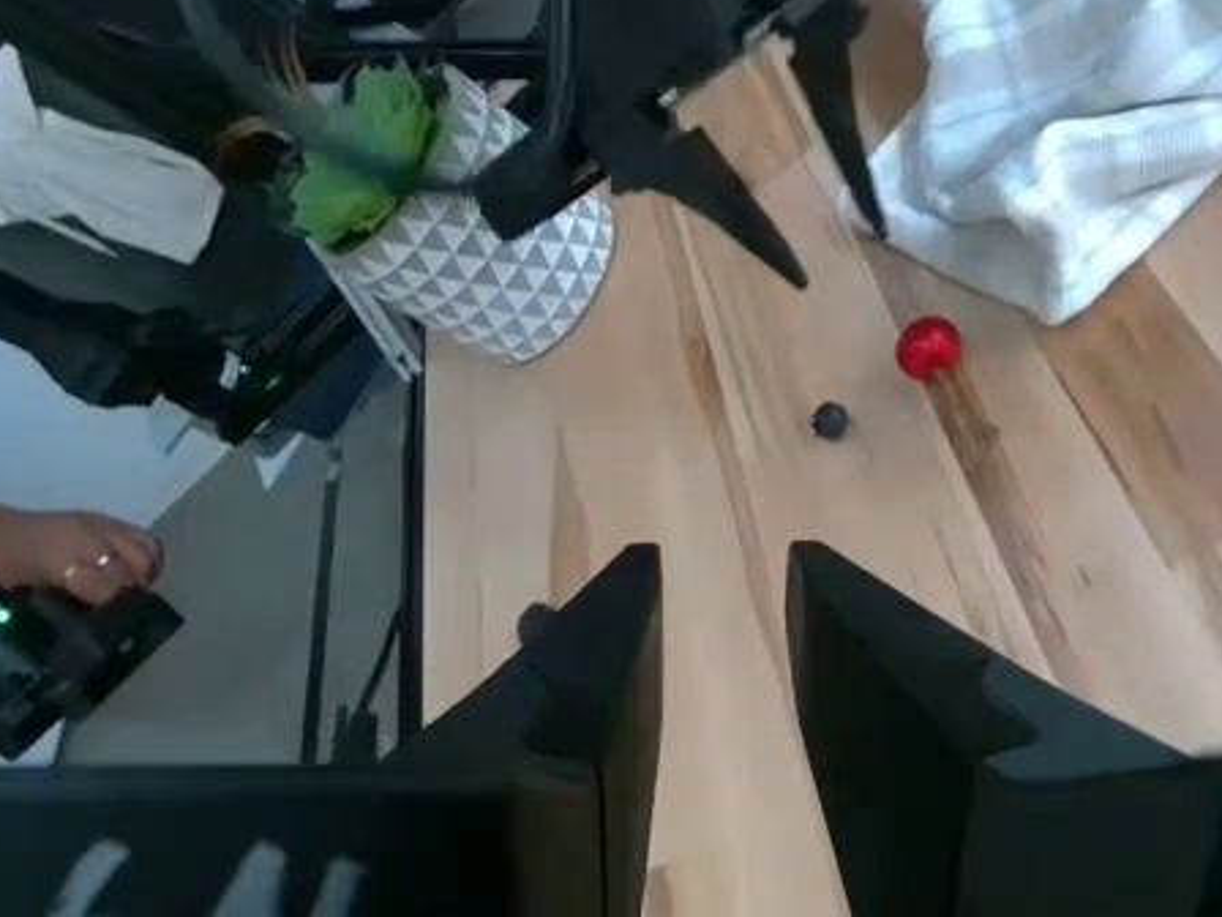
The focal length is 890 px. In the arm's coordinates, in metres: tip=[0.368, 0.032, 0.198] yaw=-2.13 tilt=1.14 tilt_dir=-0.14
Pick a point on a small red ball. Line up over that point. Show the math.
Small red ball: pixel (926, 353)
Going straight down, the gripper lands at: (1208, 838)
Offset right in the picture ≈ -0.036 m
Offset up in the picture ≈ 0.173 m
Picture right, in the arm's axes = (cos(yaw), sin(yaw)) = (cos(-2.13), sin(-2.13)) = (-0.531, -0.848)
Picture up, in the arm's axes = (-sin(yaw), cos(yaw)) = (0.848, -0.531)
Move = offset right * picture right + offset up * picture up = -0.036 * (-0.531, -0.848) + 0.173 * (0.848, -0.531) = (0.166, -0.061) m
Target = tip + move = (0.368, 0.032) + (0.166, -0.061) = (0.534, -0.029) m
Length of the move = sqrt(0.166^2 + (-0.061)^2) = 0.177 m
Lined up already (within 0.02 m)? 0.177 >= 0.02, so no
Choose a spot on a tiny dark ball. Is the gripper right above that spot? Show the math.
Tiny dark ball: pixel (830, 421)
Going straight down, the gripper lands at: (1208, 838)
Offset right in the picture ≈ -0.085 m
Offset up in the picture ≈ 0.168 m
Picture right, in the arm's axes = (cos(yaw), sin(yaw)) = (cos(-2.13), sin(-2.13)) = (-0.531, -0.848)
Picture up, in the arm's axes = (-sin(yaw), cos(yaw)) = (0.848, -0.531)
Move = offset right * picture right + offset up * picture up = -0.085 * (-0.531, -0.848) + 0.168 * (0.848, -0.531) = (0.188, -0.017) m
Target = tip + move = (0.368, 0.032) + (0.188, -0.017) = (0.556, 0.015) m
Length of the move = sqrt(0.188^2 + (-0.017)^2) = 0.189 m
Lined up (within 0.02 m)? 0.189 >= 0.02, so no
